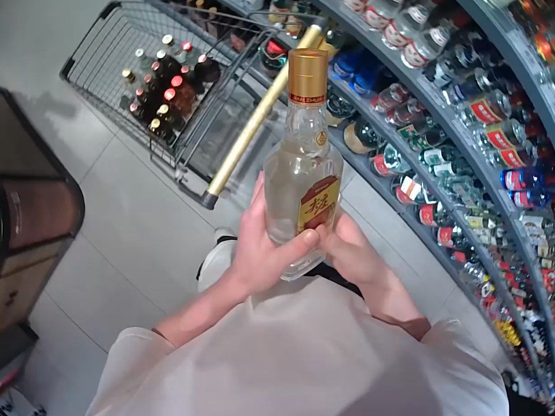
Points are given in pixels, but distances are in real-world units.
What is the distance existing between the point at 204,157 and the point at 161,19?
73.2cm

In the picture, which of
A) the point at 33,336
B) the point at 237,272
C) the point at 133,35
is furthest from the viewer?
the point at 33,336

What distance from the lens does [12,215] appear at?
737 millimetres

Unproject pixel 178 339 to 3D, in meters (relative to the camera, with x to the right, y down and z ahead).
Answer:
(-0.150, 0.206, 0.380)

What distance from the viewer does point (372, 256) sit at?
338mm

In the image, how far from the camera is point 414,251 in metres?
1.51

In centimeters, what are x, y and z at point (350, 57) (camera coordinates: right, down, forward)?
(25.9, -51.0, 83.4)

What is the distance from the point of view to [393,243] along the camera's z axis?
1535 millimetres

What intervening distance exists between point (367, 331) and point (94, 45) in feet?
3.92

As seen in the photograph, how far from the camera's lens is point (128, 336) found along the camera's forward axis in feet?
1.16

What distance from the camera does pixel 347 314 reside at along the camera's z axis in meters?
0.33

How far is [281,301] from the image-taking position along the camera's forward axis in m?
0.41

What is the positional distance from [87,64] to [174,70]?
1.255 feet

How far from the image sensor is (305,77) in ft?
0.67

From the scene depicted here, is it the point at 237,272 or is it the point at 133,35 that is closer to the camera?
the point at 237,272

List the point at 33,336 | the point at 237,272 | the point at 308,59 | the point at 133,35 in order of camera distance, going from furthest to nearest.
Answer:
the point at 33,336 → the point at 133,35 → the point at 237,272 → the point at 308,59

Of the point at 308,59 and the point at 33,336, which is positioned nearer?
the point at 308,59

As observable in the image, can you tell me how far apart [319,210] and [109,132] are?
143.0 cm

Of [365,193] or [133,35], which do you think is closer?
[133,35]

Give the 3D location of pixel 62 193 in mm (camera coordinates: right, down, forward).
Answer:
(-1136, -68, 1165)

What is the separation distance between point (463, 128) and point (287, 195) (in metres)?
0.70

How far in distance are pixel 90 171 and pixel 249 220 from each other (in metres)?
1.43

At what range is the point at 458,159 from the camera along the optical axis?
831 millimetres
